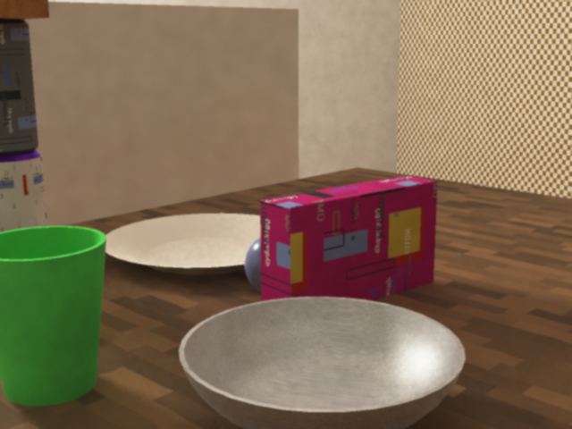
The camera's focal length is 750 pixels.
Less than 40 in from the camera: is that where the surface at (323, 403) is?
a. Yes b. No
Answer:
a
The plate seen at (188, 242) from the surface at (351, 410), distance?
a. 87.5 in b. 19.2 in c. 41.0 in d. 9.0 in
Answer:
b
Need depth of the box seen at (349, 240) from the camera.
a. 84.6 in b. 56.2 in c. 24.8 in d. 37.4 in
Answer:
c
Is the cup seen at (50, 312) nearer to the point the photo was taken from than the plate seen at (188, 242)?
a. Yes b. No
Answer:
a
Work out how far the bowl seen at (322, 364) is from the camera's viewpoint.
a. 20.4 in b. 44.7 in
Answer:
a
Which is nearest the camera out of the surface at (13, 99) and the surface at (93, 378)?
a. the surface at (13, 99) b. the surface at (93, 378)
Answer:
b
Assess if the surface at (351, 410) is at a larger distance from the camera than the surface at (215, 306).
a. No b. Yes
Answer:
a
